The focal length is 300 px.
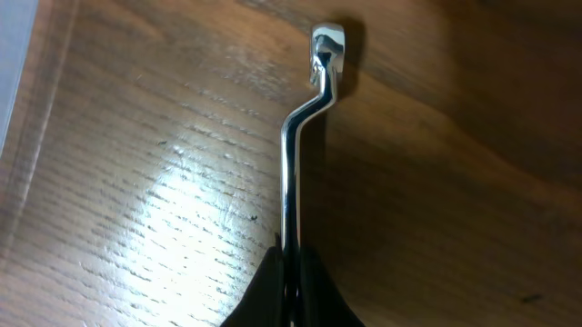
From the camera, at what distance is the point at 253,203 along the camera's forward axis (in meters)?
0.095

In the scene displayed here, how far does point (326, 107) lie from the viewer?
86 millimetres

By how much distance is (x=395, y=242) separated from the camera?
94 millimetres

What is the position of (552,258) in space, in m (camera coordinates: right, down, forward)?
(0.083, 0.030, 0.092)

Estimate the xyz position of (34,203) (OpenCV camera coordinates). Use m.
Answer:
(-0.087, 0.014, 0.100)

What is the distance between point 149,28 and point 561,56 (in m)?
0.118

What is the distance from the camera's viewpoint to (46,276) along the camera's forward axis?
0.104 metres

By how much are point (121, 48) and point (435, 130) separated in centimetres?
9.8

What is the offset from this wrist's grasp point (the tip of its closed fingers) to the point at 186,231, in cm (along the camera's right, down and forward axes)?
(-3.4, -1.2, 0.3)

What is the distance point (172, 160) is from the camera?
9.4 centimetres

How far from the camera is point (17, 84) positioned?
0.298 ft

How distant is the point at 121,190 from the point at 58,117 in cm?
3.0

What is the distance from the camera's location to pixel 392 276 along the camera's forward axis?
96 millimetres

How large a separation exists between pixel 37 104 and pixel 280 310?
0.098 meters

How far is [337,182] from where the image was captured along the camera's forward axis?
92 mm

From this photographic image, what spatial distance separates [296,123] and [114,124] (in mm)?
58

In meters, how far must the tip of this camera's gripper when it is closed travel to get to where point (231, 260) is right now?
0.019

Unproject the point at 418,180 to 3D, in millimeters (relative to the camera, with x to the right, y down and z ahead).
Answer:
(40, 6, 90)

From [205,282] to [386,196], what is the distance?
0.067m

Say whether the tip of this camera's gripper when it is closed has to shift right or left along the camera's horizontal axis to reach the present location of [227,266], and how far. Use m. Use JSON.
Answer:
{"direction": "left", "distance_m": 0.020}

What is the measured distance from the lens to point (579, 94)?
0.083 meters
